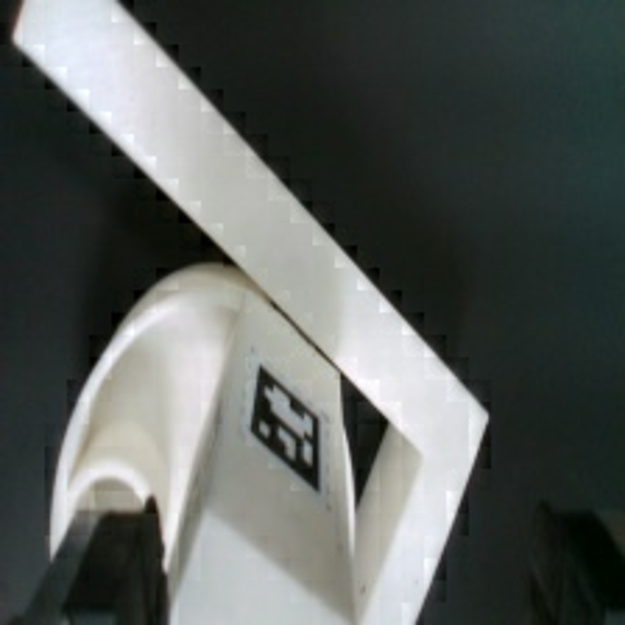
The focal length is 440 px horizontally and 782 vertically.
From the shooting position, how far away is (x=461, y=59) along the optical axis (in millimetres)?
179

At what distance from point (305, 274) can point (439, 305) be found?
0.072m

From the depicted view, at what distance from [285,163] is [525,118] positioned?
0.103 metres

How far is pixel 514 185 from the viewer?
0.190 m

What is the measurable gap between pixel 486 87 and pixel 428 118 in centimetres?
2.7

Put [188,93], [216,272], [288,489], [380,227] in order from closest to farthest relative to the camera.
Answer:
[288,489]
[188,93]
[216,272]
[380,227]

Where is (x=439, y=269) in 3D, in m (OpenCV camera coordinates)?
(0.052, -0.009, 0.188)

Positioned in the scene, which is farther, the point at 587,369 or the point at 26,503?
the point at 587,369

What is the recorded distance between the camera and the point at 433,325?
0.190m

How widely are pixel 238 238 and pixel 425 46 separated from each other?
89 mm

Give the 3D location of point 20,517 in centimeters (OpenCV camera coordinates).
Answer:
(-11.0, 4.4, 16.5)

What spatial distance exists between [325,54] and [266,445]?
3.79 inches

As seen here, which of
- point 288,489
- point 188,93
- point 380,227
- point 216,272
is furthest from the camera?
point 380,227

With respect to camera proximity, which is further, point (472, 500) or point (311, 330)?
point (472, 500)

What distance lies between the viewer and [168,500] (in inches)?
6.57

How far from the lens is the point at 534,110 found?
0.188 meters

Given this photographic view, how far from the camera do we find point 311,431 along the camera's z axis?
0.121 metres

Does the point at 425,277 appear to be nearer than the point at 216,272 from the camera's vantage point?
No

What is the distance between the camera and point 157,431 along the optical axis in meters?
0.164

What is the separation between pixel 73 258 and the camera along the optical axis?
0.517 feet

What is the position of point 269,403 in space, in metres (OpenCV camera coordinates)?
(-0.013, 0.014, 0.117)

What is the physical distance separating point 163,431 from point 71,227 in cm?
5.2

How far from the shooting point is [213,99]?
0.161m
